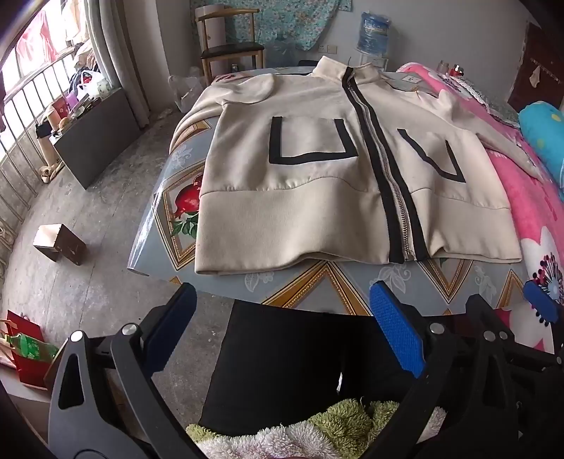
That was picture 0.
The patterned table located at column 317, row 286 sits 20.7 centimeters from the camera.
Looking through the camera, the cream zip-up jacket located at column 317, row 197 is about 23.2 centimeters away.
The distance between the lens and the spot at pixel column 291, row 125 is 33.0 centimeters.
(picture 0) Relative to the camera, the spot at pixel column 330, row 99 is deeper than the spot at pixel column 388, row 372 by 19.5 centimeters.
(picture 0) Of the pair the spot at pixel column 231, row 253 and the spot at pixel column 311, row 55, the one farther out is the spot at pixel column 311, row 55.
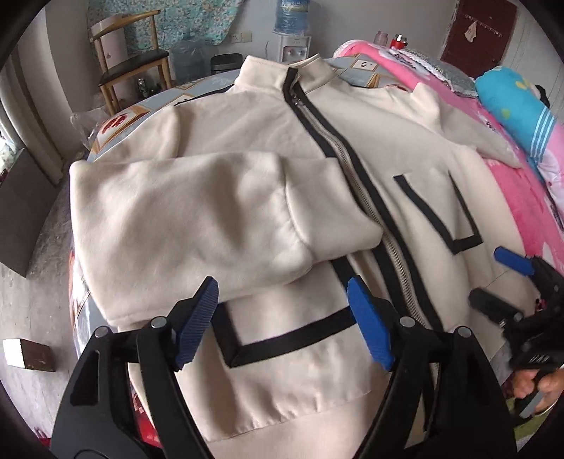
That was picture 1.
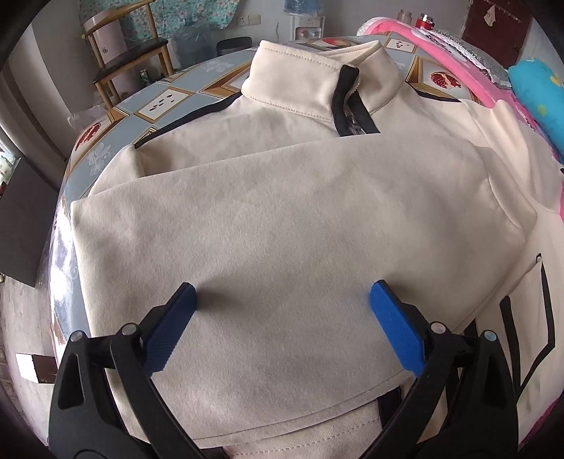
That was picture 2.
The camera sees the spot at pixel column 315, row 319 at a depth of 10.2 centimeters.
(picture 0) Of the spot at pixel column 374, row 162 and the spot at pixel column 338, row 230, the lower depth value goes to the spot at pixel column 338, row 230.
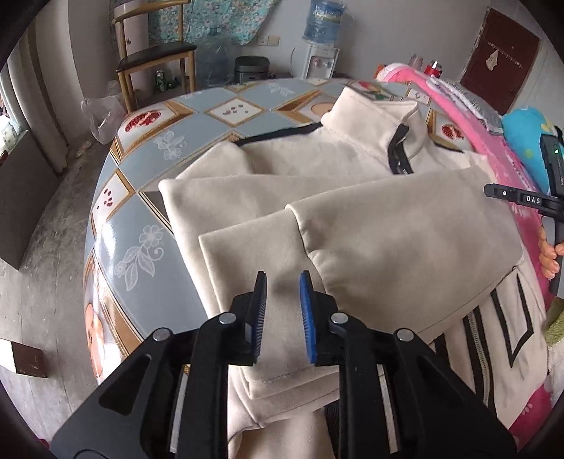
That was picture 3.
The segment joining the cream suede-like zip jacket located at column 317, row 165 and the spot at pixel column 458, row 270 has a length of 18.9 centimeters.
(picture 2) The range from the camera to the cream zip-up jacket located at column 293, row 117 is 17.2 centimeters.
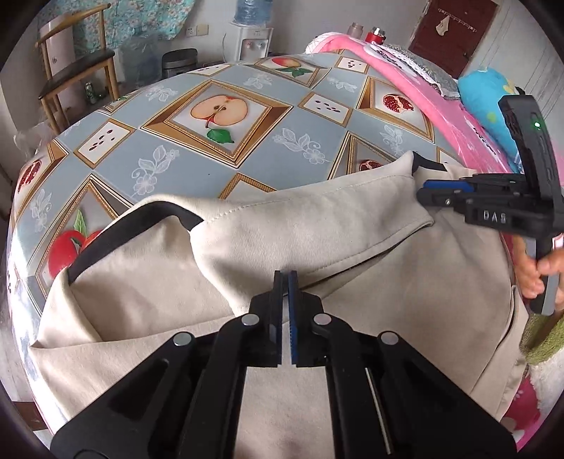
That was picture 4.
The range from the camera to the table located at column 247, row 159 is 18.7 centimeters.
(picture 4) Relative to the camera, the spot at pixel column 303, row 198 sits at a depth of 13.7 centimeters.
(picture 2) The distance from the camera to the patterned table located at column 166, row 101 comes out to 21.9 centimeters.
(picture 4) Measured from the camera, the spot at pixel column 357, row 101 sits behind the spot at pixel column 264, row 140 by 9.0 centimeters.
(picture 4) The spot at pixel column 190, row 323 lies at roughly 10.8 centimeters from the camera.
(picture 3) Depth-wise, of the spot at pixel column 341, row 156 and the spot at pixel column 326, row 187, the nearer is the spot at pixel column 326, row 187.
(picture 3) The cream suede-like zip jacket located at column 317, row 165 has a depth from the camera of 22.0 centimeters.
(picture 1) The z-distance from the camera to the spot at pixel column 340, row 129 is 26.3 centimeters.
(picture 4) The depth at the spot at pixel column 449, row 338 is 12.3 centimeters.
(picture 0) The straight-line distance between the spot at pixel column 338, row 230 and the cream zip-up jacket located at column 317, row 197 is 4.6 centimeters.
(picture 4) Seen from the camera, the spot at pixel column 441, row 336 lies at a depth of 12.4 centimeters.
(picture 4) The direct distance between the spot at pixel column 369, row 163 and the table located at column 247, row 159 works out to 13.3 centimeters.
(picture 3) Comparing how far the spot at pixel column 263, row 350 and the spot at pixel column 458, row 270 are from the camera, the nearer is the spot at pixel column 263, row 350.
